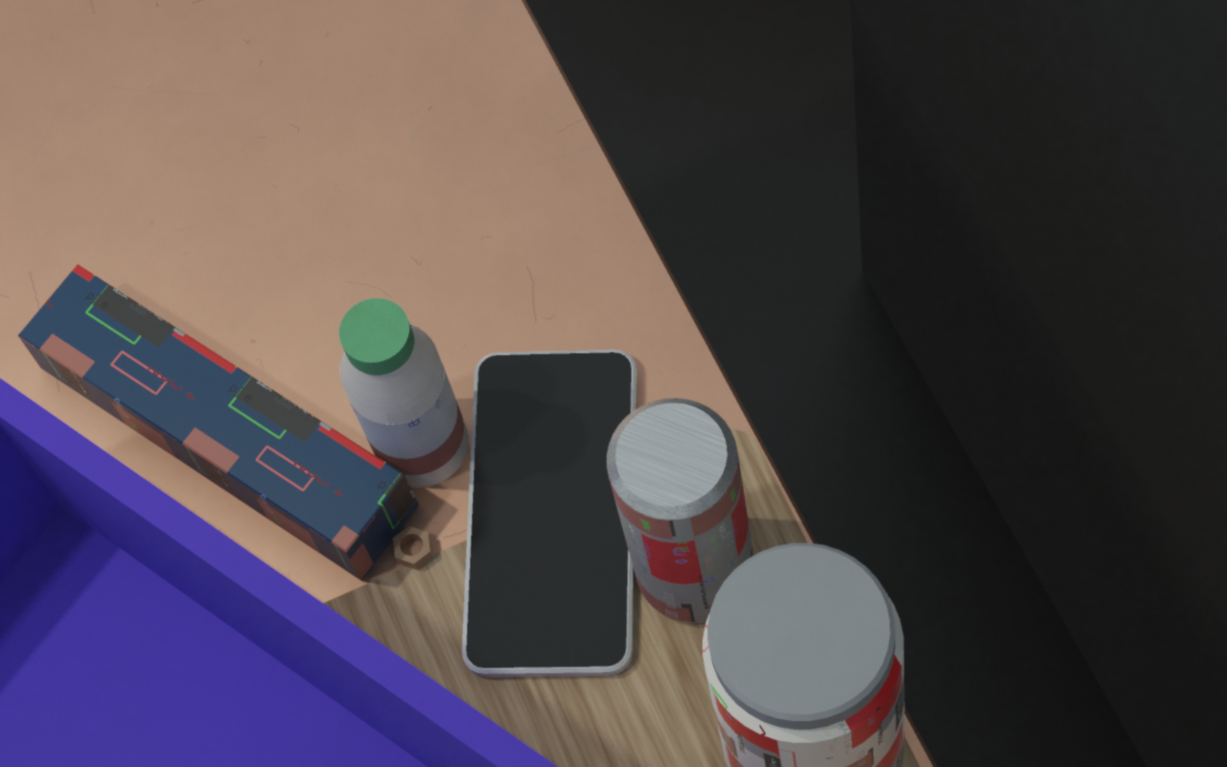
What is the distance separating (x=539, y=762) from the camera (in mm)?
1077

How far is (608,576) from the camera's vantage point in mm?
1225

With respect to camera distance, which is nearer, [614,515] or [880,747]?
[880,747]

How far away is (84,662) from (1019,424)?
919mm

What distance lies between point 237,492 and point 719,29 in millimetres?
1218

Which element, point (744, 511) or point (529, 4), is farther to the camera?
point (529, 4)

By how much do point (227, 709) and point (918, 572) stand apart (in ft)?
3.382

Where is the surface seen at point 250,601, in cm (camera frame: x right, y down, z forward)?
(-15.0, 9.0, 113.7)

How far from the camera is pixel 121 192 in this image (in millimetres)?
1341

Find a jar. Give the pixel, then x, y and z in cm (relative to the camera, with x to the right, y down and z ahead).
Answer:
[806,662], at (7.3, 10.6, 104.8)

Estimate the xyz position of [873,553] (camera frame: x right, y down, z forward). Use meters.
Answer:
(0.205, 0.134, 2.178)

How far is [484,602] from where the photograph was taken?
1.225 m

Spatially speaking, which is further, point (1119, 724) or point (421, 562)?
point (1119, 724)

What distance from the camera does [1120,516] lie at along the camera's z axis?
5.985 feet

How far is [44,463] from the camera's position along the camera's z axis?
1.191 metres

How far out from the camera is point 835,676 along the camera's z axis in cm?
104.4

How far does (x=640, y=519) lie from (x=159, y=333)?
278 mm

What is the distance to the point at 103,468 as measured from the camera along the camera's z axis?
1.147 meters

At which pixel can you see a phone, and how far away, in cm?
(547, 517), 123.9 cm
